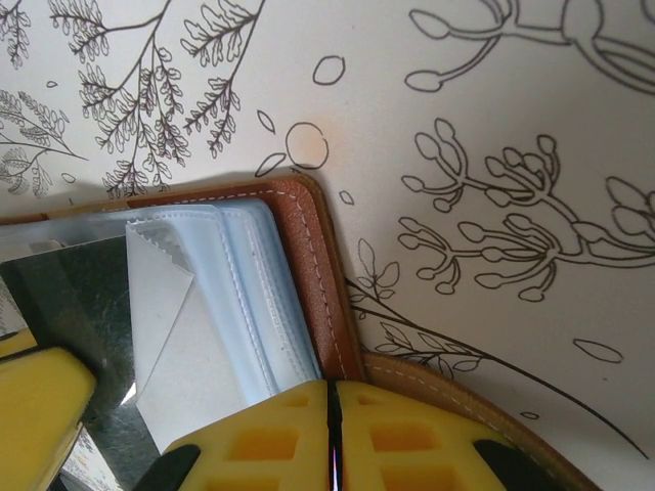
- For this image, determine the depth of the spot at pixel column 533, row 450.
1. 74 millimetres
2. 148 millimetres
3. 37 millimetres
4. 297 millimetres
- 1
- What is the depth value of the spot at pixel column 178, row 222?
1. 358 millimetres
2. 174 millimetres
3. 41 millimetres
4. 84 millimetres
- 4
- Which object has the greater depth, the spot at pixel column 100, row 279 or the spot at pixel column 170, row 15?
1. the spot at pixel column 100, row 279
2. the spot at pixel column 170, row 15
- 1
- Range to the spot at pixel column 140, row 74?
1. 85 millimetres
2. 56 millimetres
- 1
